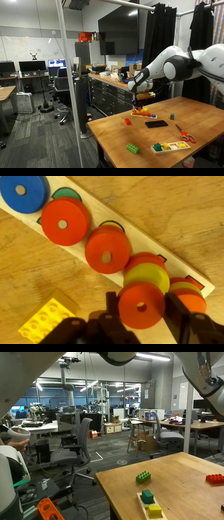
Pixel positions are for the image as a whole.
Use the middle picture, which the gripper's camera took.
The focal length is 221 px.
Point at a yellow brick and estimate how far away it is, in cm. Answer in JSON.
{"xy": [47, 321], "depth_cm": 22.9}
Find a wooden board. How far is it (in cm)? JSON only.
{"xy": [141, 242], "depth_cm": 19.5}
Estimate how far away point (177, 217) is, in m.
0.192
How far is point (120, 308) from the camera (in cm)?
15.5
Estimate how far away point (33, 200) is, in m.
0.175
